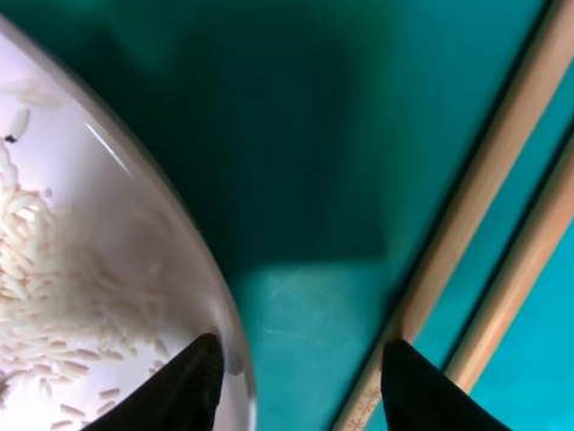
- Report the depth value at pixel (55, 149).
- Its depth is about 7.3 cm.
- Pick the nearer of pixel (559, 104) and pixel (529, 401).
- That's pixel (559, 104).
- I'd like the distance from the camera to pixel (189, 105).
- It's about 7.5 cm away.
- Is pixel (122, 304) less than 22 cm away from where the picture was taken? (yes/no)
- Yes.
